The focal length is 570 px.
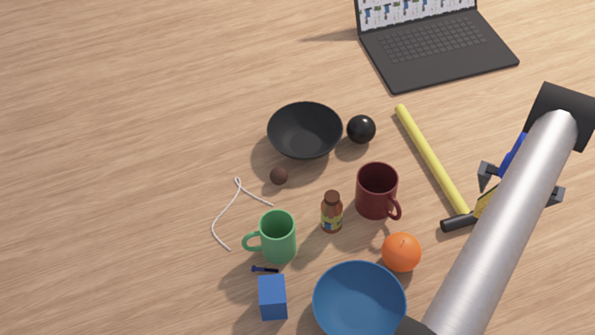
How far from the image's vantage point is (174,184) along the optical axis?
1.24 meters

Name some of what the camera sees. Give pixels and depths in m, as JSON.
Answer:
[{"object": "bolt", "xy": [263, 269], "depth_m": 1.093}, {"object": "mug", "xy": [377, 183], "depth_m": 1.200}, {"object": "bowl", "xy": [358, 300], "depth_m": 1.053}, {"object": "ball", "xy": [360, 129], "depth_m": 1.244}]

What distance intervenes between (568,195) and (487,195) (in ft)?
0.97

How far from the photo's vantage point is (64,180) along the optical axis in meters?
1.26

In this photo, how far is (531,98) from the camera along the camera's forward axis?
1.37 meters

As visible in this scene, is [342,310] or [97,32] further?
[97,32]

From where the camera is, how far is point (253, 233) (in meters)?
1.06

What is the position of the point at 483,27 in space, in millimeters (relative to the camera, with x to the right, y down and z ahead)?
(494, -372, 1520)

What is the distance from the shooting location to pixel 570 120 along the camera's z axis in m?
0.69

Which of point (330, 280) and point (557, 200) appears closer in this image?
point (557, 200)

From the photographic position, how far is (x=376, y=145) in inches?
50.79

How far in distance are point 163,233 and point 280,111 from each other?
37.6cm

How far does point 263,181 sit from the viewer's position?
4.061ft

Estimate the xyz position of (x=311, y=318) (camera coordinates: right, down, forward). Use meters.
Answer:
(0.025, 0.274, 1.039)

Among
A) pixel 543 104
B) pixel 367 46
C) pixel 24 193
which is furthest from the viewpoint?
pixel 367 46

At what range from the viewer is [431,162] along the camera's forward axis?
1226 mm

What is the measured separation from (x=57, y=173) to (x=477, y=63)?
103.6cm

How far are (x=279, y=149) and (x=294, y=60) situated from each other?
0.32 meters
